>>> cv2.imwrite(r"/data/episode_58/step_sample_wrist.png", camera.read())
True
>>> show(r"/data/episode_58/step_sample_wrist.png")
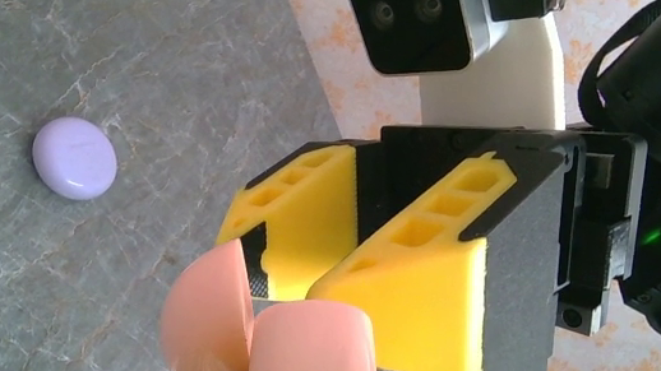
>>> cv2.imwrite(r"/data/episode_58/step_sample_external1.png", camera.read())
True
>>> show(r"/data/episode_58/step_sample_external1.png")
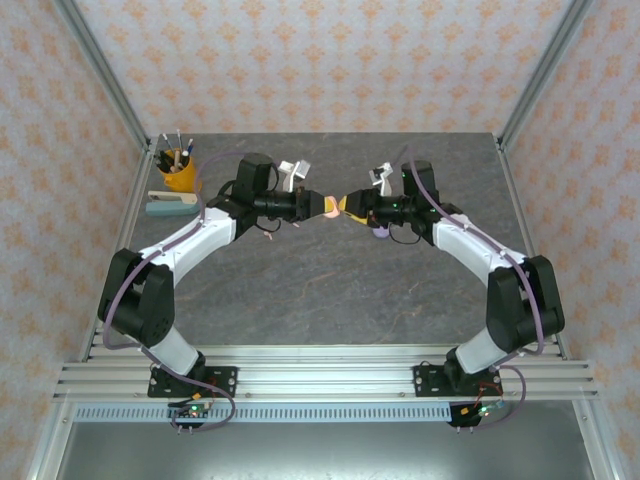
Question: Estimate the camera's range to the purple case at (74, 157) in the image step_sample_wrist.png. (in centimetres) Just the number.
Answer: 28.6

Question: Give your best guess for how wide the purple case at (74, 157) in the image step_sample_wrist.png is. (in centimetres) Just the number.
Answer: 4.7

